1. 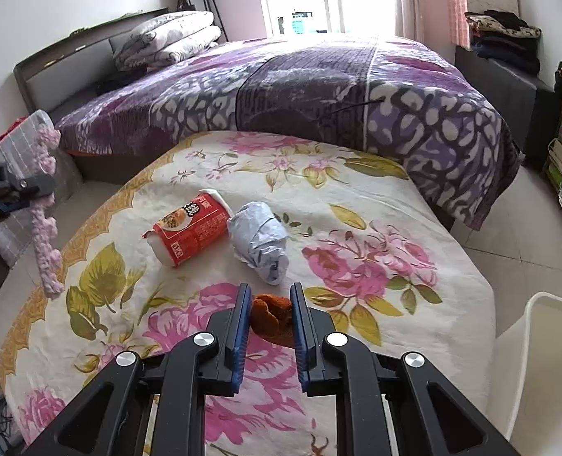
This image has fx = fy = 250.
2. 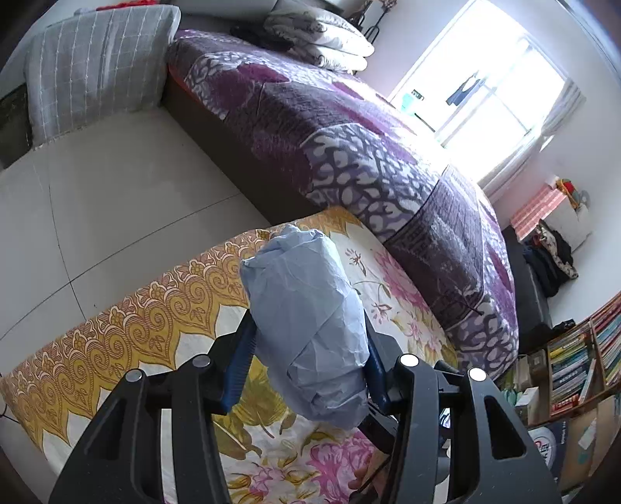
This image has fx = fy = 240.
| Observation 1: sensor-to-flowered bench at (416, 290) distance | 22.0 cm. |
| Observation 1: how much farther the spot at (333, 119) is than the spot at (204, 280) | 16.1 cm. |
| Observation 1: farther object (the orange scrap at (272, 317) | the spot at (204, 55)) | The spot at (204, 55). |
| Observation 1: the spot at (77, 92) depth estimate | 107.6 cm. |
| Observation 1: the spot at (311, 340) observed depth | 7.6 cm. |
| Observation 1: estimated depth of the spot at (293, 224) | 29.6 cm. |
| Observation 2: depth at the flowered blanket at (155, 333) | 21.7 cm. |
